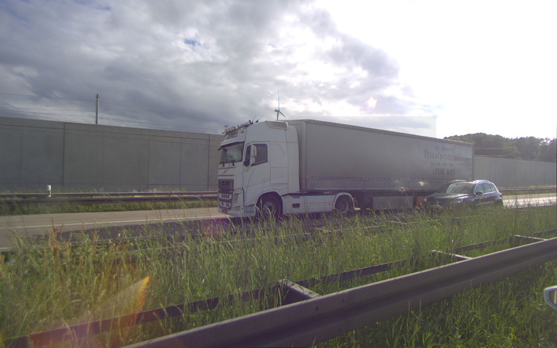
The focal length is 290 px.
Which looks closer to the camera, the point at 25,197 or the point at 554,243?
the point at 554,243

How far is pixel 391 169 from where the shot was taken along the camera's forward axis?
1472 cm

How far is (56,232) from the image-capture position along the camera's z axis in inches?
315

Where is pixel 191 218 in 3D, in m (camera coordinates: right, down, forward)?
(-3.46, 1.59, 11.03)

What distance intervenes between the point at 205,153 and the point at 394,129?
51.5 feet

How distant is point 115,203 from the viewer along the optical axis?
1563 centimetres

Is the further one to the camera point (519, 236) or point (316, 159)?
point (316, 159)

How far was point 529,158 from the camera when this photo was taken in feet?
197

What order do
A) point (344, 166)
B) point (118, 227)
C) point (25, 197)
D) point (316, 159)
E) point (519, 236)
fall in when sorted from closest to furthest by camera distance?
point (519, 236), point (118, 227), point (316, 159), point (344, 166), point (25, 197)

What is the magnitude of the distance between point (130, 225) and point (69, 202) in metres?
8.33

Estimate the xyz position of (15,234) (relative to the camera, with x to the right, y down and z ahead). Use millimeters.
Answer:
(-7054, 1494, 7609)

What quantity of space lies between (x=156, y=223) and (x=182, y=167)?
47.9ft

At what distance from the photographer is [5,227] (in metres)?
8.71

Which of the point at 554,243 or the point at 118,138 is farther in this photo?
the point at 118,138

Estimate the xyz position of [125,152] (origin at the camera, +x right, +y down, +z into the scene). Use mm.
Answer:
(-11608, -1690, 21366)

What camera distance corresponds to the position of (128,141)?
21.5 m

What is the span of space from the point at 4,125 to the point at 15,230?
14549 mm

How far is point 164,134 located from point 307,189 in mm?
15280

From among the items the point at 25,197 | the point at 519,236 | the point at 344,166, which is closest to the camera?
the point at 519,236

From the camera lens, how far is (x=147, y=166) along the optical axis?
72.7 feet

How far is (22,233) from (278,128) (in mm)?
8621

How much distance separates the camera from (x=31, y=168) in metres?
18.6

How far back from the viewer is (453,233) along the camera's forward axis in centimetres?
516
